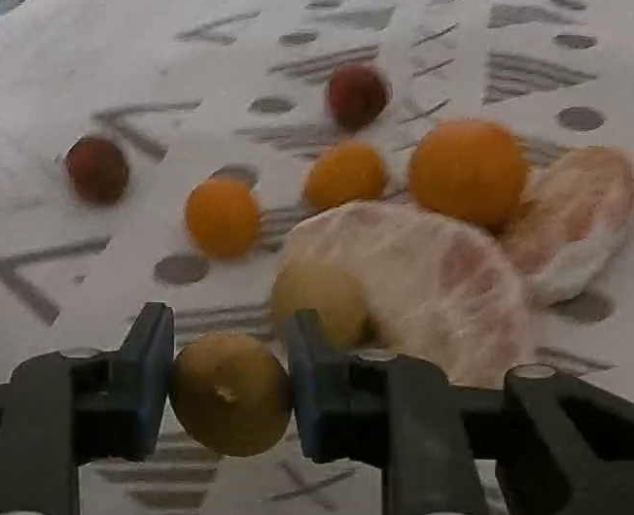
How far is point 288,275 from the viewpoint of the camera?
0.206 m

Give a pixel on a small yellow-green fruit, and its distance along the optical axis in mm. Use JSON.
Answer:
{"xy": [230, 394], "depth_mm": 117}

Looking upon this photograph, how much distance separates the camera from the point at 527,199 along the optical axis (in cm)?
22.8

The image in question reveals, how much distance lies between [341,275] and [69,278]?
0.096 m

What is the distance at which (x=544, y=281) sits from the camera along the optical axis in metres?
0.201

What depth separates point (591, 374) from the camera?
0.609ft

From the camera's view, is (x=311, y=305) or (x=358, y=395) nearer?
(x=358, y=395)

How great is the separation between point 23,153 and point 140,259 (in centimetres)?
9.4

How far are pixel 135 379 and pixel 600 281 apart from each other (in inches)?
6.15

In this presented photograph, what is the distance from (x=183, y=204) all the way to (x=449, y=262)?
0.346ft

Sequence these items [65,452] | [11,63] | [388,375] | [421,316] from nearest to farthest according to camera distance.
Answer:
[65,452]
[388,375]
[421,316]
[11,63]

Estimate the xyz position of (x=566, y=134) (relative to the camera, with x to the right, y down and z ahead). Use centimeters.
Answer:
(9.5, -4.4, 26.1)

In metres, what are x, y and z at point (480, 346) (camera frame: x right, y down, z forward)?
(0.042, 0.023, 0.182)

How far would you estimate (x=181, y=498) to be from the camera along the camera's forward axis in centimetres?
17.3

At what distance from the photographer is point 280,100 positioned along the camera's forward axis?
0.980 feet

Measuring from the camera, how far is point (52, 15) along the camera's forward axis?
406 mm

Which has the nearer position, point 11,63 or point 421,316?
point 421,316

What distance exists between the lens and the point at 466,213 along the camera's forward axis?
22.0cm
